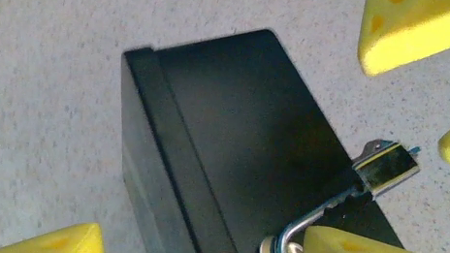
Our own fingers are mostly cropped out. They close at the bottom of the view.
What's the distance between the gripper's fingertips and the black box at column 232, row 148?
A) 52 mm B) 78 mm
B
